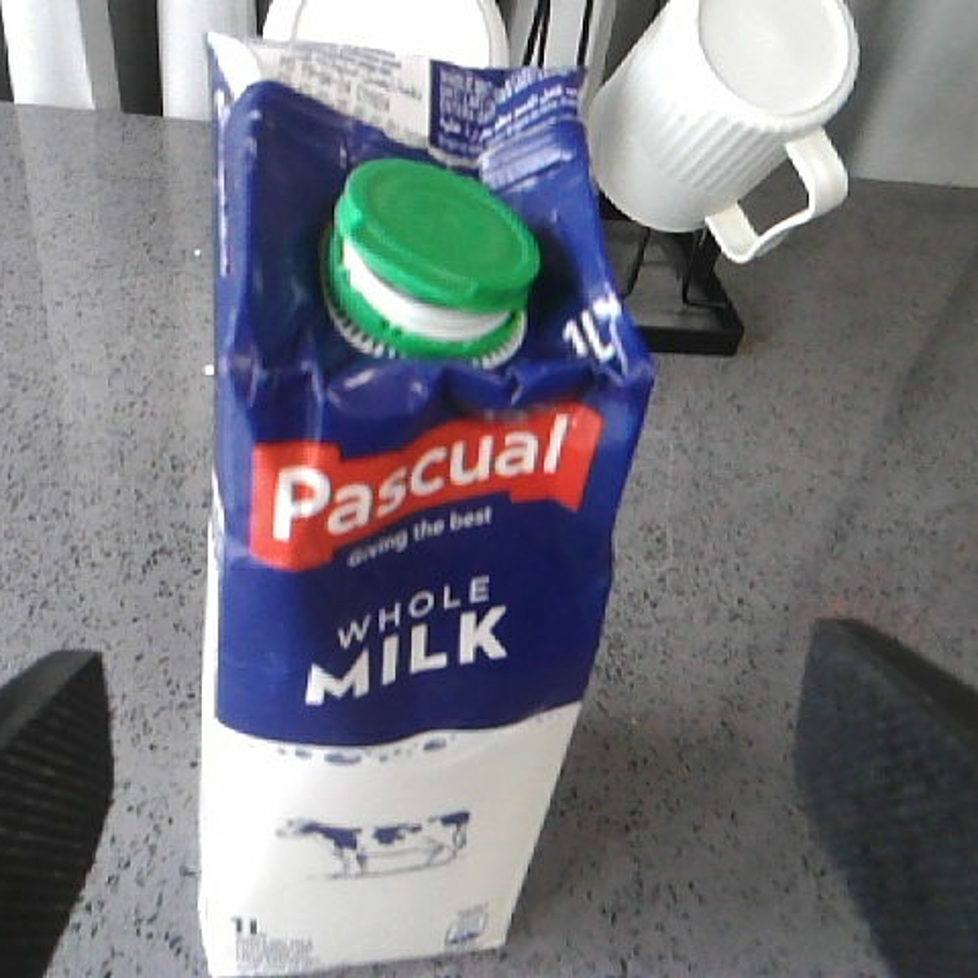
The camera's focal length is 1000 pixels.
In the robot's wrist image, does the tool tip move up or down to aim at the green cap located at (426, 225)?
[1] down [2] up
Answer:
2
